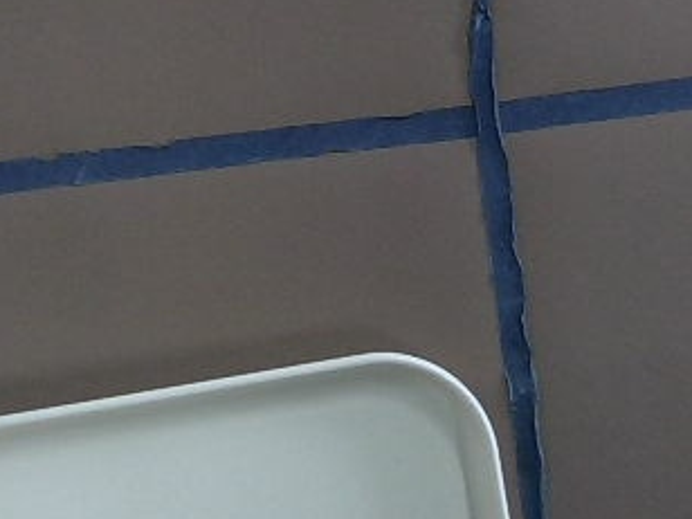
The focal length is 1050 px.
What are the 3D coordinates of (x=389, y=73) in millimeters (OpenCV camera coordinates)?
(13, -57, 319)

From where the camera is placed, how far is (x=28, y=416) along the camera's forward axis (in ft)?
1.023

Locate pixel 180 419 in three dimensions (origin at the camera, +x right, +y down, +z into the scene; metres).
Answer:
(-0.050, 0.049, 0.320)

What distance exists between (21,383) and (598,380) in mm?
177

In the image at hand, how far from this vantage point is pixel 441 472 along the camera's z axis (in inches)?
12.64

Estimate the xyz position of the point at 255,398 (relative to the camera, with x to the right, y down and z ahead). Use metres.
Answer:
(-0.028, 0.042, 0.320)

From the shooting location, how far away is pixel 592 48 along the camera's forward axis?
31.9 centimetres

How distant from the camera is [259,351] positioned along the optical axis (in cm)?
32.2

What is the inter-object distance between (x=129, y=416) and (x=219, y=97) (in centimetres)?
10.1

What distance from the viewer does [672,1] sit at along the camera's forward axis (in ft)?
1.044

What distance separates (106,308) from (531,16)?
0.517 feet

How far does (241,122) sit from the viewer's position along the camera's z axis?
1.047 feet

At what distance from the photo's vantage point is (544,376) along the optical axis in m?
0.323

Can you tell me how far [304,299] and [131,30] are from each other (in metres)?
0.097

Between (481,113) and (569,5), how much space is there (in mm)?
43

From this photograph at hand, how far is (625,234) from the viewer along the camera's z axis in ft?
1.053

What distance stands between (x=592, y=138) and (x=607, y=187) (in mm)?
16

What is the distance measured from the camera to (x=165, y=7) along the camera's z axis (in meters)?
0.317
